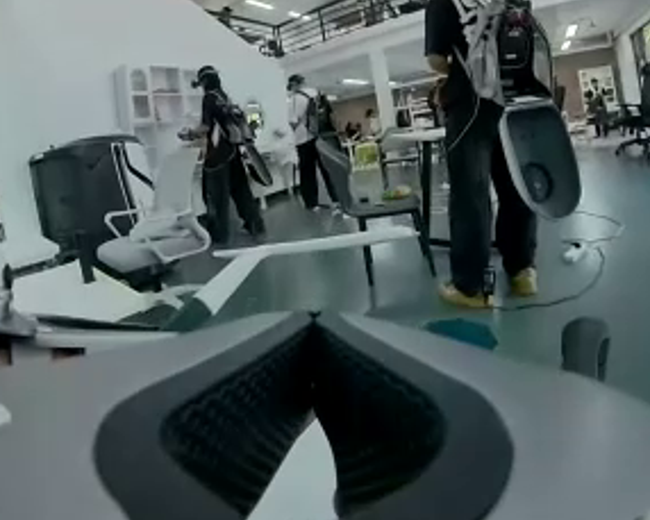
Give the range difference of pixel (451, 294) relative to pixel (573, 346).
Around 4.1 ft

Measure the straight-line distance from pixel (237, 80) to pixel (235, 82).
Around 0.2 ft

Is pixel (292, 287) at a shallower depth than pixel (235, 82)? Return a boolean.
True

What is the range offset of pixel (144, 1) behind pixel (151, 253)?
Around 4.2 ft

